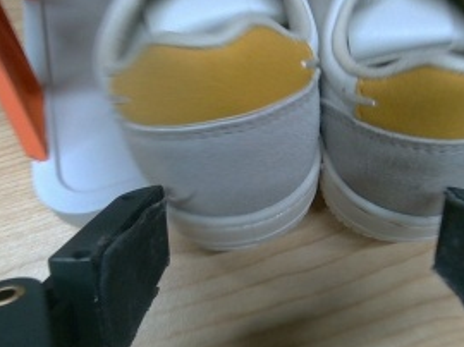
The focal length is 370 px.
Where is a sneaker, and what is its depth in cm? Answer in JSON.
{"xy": [208, 73], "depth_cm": 8.2}
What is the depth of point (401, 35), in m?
0.111
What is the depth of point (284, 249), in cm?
14.3
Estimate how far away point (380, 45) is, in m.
0.110
